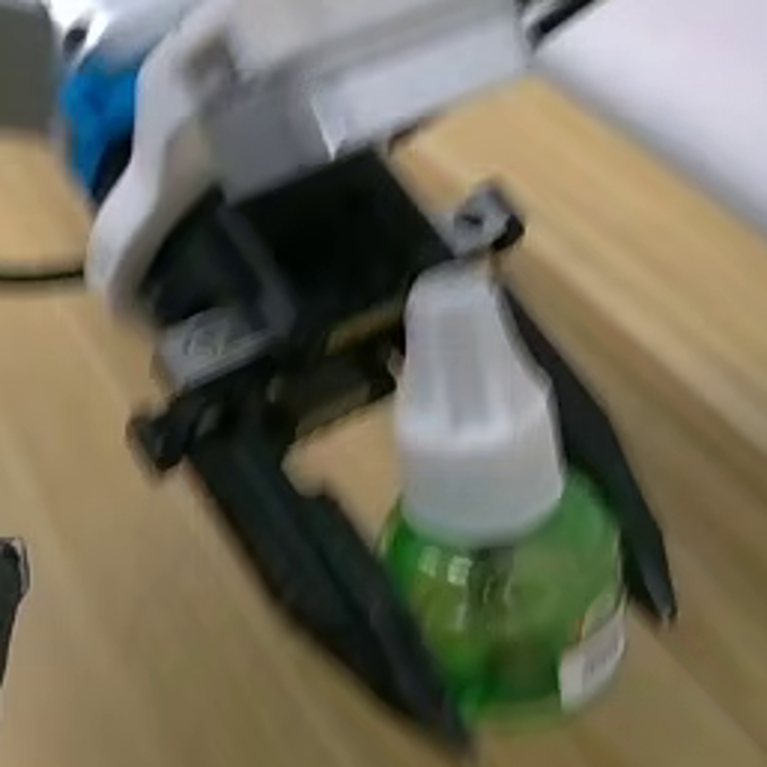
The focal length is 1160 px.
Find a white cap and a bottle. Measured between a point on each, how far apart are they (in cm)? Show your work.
White cap: at (479, 437), depth ≈ 18.3 cm
Bottle: at (496, 541), depth ≈ 19.3 cm
Gap across the image ≈ 1.8 cm
Depth gap = 19.3 - 18.3 = 1.0 cm
Distance = √(gap across the image² + depth gap²) = √(1.8² + 1.0²) = 2.1 cm
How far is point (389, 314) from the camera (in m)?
0.211
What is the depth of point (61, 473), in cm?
36.0
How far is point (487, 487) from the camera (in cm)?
18.7
